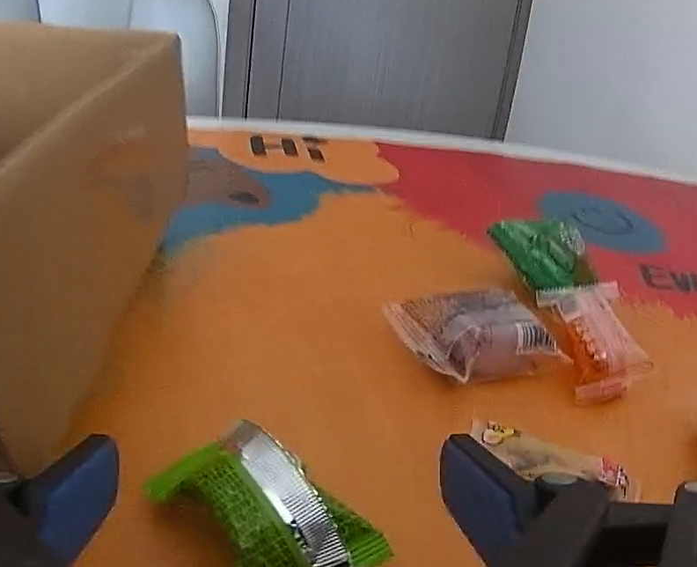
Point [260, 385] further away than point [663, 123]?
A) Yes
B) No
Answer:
B
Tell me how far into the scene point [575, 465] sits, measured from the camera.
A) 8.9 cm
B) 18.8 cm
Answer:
B
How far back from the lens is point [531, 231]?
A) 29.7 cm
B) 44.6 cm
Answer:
A
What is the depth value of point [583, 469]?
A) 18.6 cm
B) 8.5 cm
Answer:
A
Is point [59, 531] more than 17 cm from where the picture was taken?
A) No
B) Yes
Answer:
A
